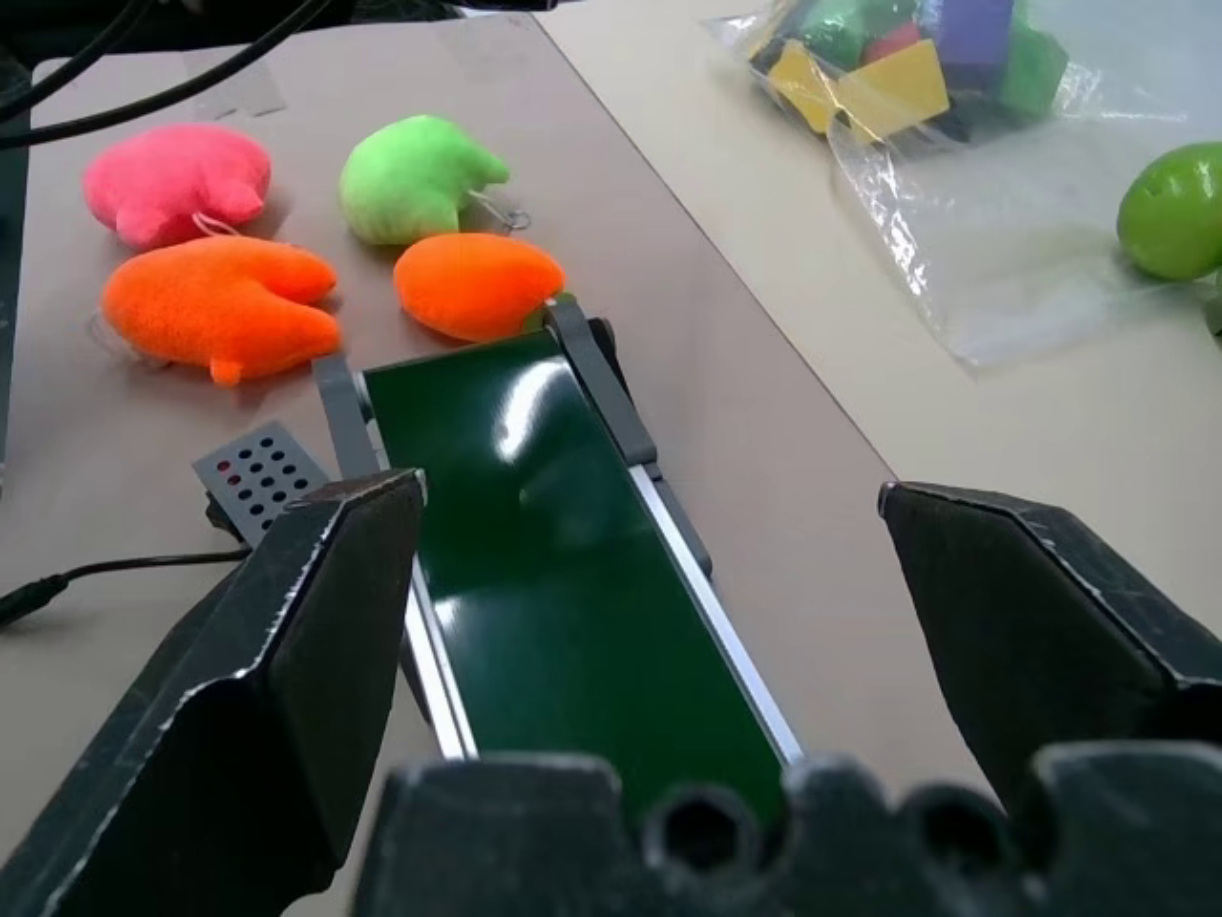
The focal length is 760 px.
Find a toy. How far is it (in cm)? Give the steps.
Pixel: (176, 182)
Edges: (86, 206), (269, 158)
Apparent span = √((269 − 86)² + (206 − 158)²) = 189 px
True span ≈ 9.4 cm
Depth = focal length × true span / apparent span = 760 × 9.4 / 189 = 37.8 cm
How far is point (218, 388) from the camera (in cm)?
35.0
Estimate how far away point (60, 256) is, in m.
0.403
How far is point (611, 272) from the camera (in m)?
0.426
